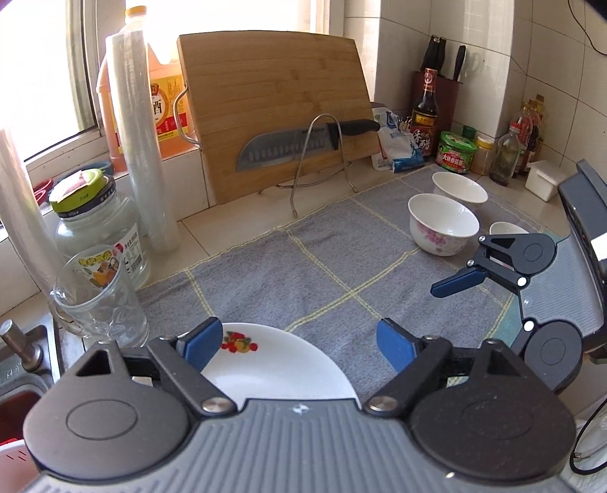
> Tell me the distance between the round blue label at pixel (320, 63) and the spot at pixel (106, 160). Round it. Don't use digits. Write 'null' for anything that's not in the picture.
null
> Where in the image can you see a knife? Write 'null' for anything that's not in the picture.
(300, 146)
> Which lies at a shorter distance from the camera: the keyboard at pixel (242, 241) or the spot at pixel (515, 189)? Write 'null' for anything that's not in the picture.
null
